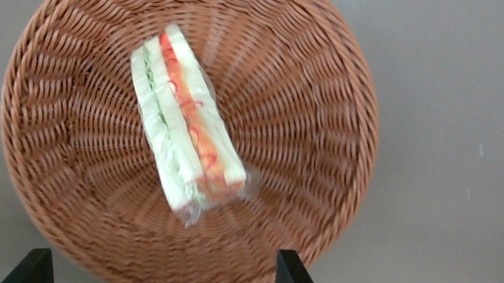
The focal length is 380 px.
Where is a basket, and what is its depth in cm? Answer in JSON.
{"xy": [67, 70], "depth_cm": 31.6}
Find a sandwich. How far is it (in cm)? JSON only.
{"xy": [185, 123], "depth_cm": 23.6}
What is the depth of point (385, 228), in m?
0.364
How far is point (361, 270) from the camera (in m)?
0.379
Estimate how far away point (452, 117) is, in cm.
32.9
